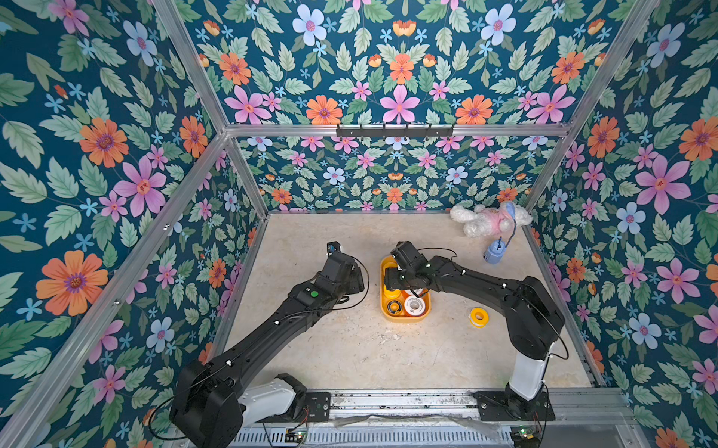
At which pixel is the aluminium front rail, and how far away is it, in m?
(348, 407), 0.766 m
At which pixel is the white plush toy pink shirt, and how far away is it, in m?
(479, 221), 1.057 m
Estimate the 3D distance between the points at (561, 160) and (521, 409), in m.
0.86
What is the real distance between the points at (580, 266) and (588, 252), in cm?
5.9
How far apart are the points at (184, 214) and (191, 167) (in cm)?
14.1
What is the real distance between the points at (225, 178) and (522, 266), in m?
1.16
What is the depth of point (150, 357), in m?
0.68
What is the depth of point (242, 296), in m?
0.98
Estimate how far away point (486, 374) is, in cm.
80.9
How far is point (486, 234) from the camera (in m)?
1.09
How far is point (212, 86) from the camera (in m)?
0.85
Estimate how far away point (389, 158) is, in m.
1.06
